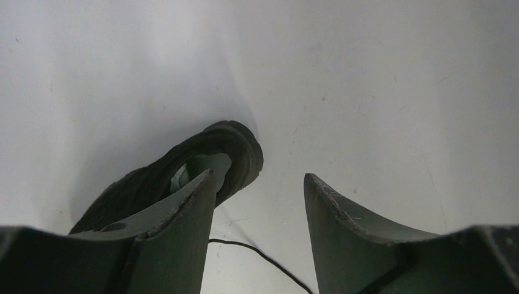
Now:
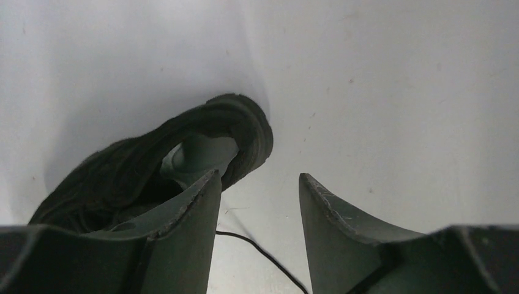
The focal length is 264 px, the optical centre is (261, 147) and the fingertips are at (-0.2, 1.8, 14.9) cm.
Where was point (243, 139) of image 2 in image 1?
[234, 153]
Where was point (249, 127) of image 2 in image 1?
[239, 143]
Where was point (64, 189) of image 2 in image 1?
[90, 215]
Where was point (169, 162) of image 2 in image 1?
[176, 183]
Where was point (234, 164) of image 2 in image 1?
[230, 174]
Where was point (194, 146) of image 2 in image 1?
[196, 168]
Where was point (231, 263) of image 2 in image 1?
[238, 271]
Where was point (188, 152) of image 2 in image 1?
[191, 173]
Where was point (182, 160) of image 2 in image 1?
[187, 180]
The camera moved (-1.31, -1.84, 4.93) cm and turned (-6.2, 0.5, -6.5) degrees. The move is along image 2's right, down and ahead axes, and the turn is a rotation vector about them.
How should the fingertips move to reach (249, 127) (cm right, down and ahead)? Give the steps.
Same point in image 1: (239, 143)
Lens distortion: small
With the camera's turn undone = (239, 143) rotated by (6.2, -0.5, 6.5) degrees = (239, 112)
Shift in y = 112 - 127 = -15 px
Pixels from centre = 112 - 147 = -35 px
Depth = (focal length * move down - pixels from centre * move ahead) / shift = (264 * (-1.84) - (-35) * 4.93) / (-15) = (-485.76 - (-172.55)) / (-15) = -313.21 / (-15) = 20.9 cm
Right of the camera = (x - centre x) * depth / focal length = (249 - 261) * 20.9 / 264 = -0.9 cm
Down from the camera = (y - centre y) * depth / focal length = (127 - 147) * 20.9 / 264 = -1.6 cm
From the fingertips = (right, down, depth) - fingertips = (-0.9, -1.6, 20.9) - (-0.2, 1.8, 14.9) = (-0.7, -3.4, 6.0) cm
Between the fingers? no
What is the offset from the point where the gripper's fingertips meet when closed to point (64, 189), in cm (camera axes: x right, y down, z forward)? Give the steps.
Same point in image 1: (90, 215)
Lens distortion: small
With the camera's turn undone = (90, 215) rotated by (6.2, -0.5, 6.5) degrees = (85, 166)
Shift in y = 166 - 189 = -23 px
Pixels from centre = 166 - 147 = 19 px
Depth = (focal length * move down - pixels from centre * move ahead) / shift = (264 * (-1.84) - 19 * 4.93) / (-23) = (-485.76 - 93.67) / (-23) = -579.43 / (-23) = 25.2 cm
Right of the camera ≈ -19.0 cm
Down from the camera ≈ 4.1 cm
From the fingertips = (right, down, depth) - fingertips = (-19.0, 4.1, 25.2) - (-0.2, 1.8, 14.9) = (-18.8, 2.3, 10.3) cm
Between the fingers? no
